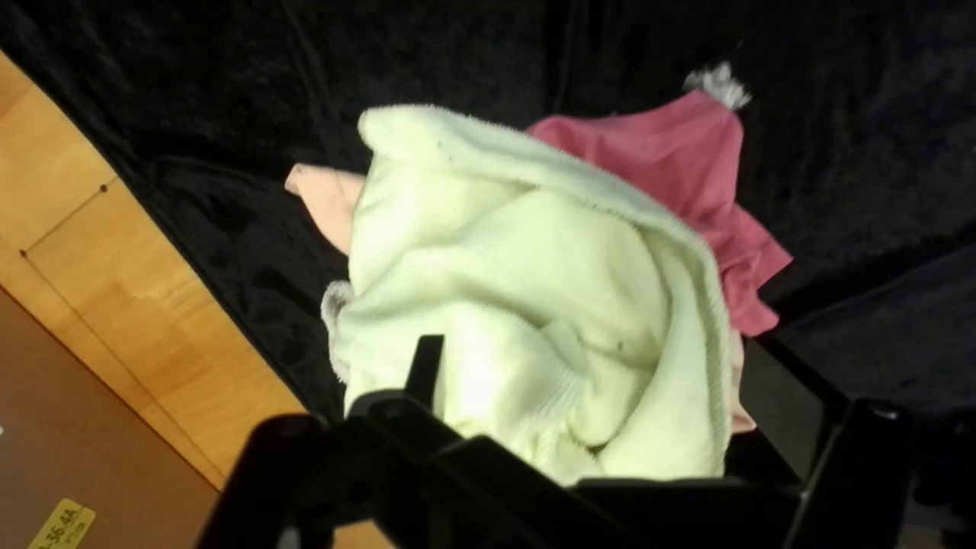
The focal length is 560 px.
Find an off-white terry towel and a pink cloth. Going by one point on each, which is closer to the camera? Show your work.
Off-white terry towel: at (520, 256), depth: about 25.2 cm
Pink cloth: at (669, 147), depth: about 31.6 cm
Compare the depths: 25.2 < 31.6
Closer to the camera: off-white terry towel
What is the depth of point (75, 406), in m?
0.437
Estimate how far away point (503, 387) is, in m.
0.232
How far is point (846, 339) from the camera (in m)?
0.350
